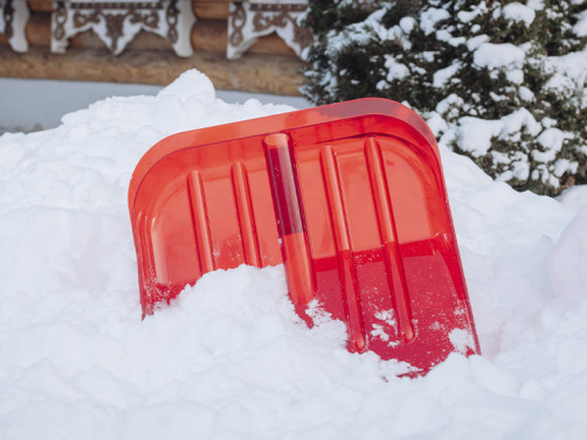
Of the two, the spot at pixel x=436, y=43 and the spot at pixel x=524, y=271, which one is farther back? It's the spot at pixel x=436, y=43.
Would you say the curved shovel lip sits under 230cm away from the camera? Yes
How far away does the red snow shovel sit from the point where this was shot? The depth is 130cm.
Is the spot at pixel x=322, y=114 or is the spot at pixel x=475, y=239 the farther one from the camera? That would be the spot at pixel x=475, y=239.
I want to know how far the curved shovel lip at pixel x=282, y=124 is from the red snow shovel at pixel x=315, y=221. Best guess: 15cm.
